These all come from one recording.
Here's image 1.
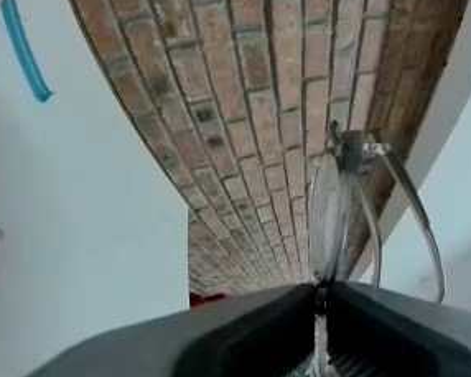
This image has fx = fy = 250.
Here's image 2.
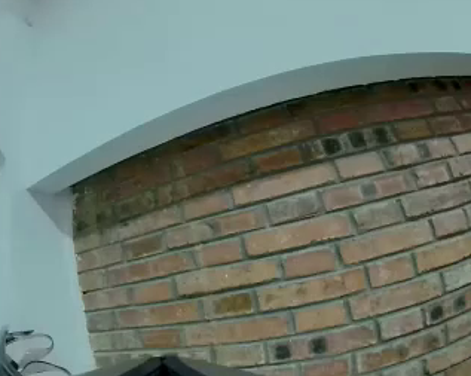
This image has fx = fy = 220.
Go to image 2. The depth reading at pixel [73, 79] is 0.510 meters.
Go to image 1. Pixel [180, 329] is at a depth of 0.075 meters.
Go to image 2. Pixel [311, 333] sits 0.417 meters from the camera.
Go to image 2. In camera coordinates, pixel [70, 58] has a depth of 0.545 meters.
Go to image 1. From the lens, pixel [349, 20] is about 0.353 meters away.
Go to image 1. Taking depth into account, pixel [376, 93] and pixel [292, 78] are 0.216 meters apart.
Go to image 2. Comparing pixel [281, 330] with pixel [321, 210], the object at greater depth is pixel [321, 210].
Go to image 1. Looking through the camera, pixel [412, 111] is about 0.528 meters away.
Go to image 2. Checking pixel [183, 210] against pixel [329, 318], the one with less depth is pixel [329, 318].
